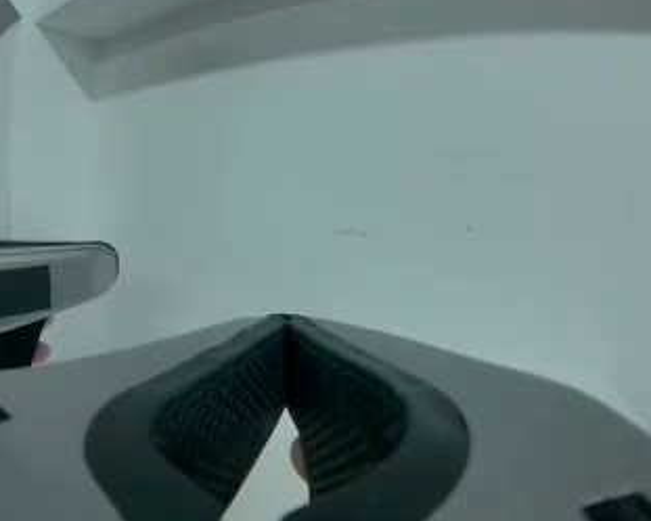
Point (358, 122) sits 0.42 m from the camera.
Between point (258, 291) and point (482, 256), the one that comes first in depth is point (482, 256).
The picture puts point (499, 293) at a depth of 0.45 m.
